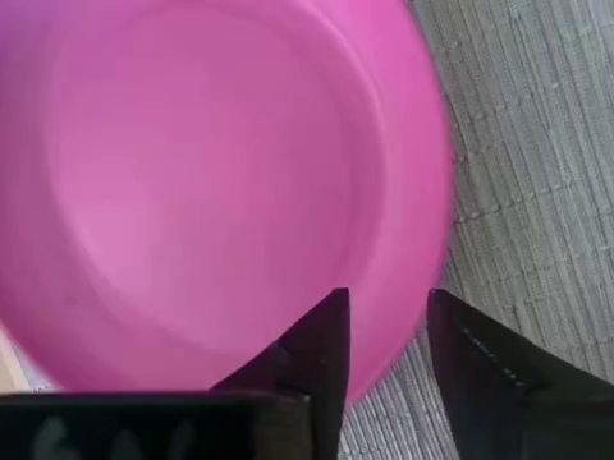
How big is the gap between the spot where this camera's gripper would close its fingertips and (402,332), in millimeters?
29

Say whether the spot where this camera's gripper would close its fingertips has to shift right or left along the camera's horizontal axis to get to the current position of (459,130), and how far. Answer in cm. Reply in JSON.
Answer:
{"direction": "right", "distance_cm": 3.1}

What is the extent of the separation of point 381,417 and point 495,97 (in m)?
0.13

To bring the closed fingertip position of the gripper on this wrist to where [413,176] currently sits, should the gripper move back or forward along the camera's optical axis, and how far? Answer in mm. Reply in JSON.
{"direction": "forward", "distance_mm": 26}

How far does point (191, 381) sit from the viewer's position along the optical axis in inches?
6.98

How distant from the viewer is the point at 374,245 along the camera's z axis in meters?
0.15

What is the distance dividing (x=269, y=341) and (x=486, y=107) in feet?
0.40

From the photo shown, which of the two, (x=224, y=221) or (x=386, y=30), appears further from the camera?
(x=224, y=221)

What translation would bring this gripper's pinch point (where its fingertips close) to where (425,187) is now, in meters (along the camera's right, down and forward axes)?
(0.016, -0.034, 0.023)

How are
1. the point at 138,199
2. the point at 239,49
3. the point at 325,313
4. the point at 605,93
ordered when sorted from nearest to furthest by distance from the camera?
the point at 325,313, the point at 605,93, the point at 239,49, the point at 138,199

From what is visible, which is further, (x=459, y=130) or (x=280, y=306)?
(x=280, y=306)

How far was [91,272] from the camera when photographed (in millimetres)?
192

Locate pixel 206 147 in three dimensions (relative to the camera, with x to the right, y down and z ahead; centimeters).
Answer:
(-3.8, -3.2, 16.6)

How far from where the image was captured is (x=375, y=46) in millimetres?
132

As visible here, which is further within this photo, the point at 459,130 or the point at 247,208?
the point at 247,208

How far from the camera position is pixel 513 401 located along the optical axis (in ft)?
0.19

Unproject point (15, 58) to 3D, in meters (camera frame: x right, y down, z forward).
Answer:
(-0.113, -0.067, 0.175)

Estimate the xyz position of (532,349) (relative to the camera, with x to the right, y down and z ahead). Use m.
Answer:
(0.039, 0.021, 0.067)

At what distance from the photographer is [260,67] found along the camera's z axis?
153 millimetres

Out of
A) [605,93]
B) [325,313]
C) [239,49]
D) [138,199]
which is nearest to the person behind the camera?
[325,313]

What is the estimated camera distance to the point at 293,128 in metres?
0.15

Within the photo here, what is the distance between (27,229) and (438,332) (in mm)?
179

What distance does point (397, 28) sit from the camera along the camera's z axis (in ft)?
0.41

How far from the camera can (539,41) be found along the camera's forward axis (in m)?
0.13

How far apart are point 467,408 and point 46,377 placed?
0.560ft

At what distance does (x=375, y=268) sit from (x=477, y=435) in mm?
80

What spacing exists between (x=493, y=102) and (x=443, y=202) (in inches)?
1.64
